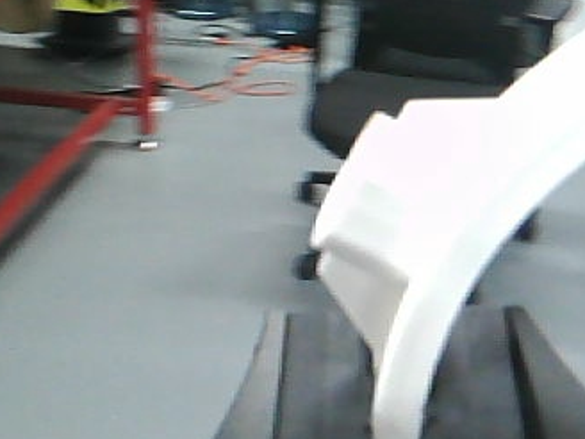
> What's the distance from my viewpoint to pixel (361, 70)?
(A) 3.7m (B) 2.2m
(B)
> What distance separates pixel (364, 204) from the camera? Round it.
0.1m.
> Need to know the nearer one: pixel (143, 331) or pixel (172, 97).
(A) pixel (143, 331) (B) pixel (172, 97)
(A)
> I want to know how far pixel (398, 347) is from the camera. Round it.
0.1m.
